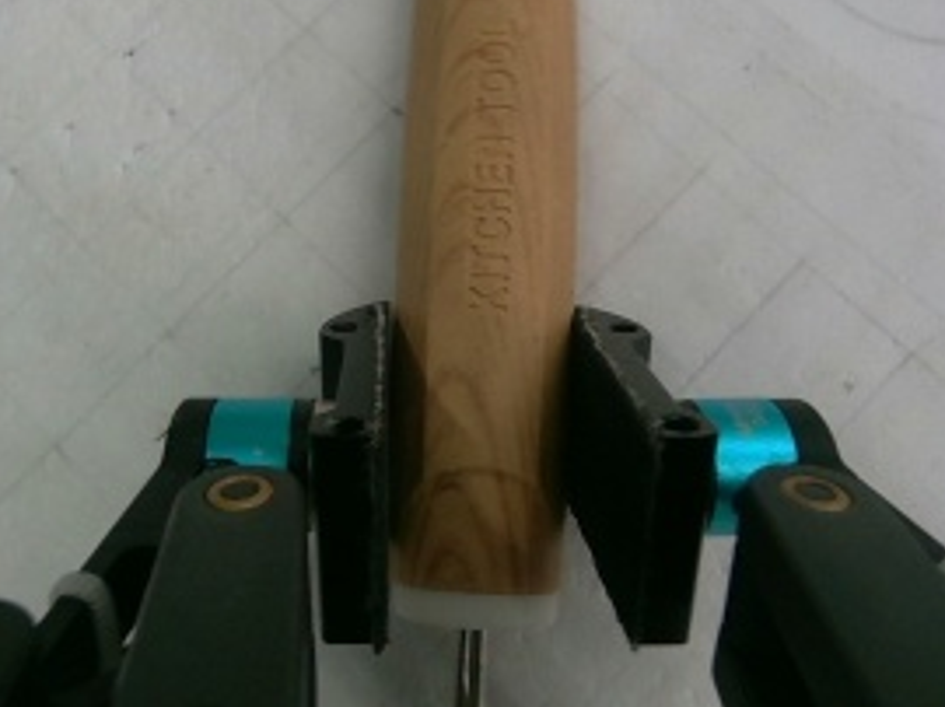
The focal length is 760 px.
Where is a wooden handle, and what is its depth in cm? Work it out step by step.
Location: (484, 302)
Opposite edges: (401, 270), (573, 277)
Apparent size = √((573 - 401)² + (277 - 270)²) = 172 px
True size ≈ 2.0 cm
Depth = focal length · true size / apparent size = 760 · 2.0 / 172 = 8.8 cm
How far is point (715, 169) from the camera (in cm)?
11.1
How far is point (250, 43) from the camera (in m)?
0.12
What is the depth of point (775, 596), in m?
0.06
